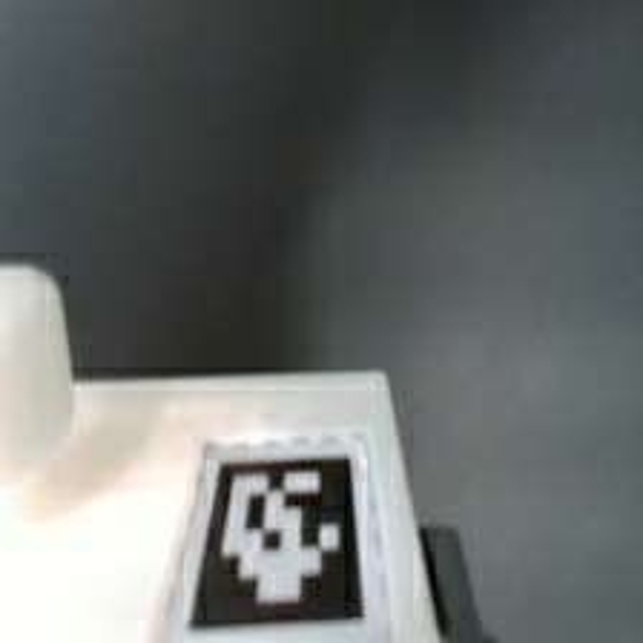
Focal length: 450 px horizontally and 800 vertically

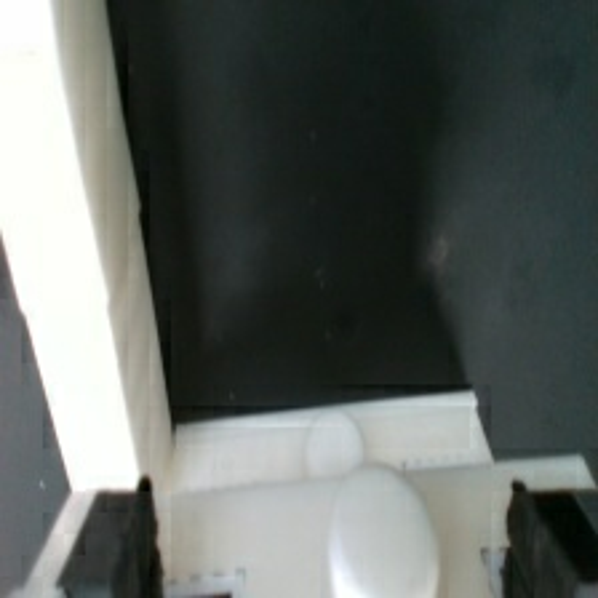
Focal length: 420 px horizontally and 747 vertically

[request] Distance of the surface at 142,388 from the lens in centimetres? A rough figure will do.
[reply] 13 centimetres
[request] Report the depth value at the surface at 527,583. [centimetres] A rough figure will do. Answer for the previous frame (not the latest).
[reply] 15 centimetres
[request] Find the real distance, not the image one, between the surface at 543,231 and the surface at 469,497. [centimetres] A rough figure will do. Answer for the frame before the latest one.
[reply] 5 centimetres
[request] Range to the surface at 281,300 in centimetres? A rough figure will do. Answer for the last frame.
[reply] 14 centimetres
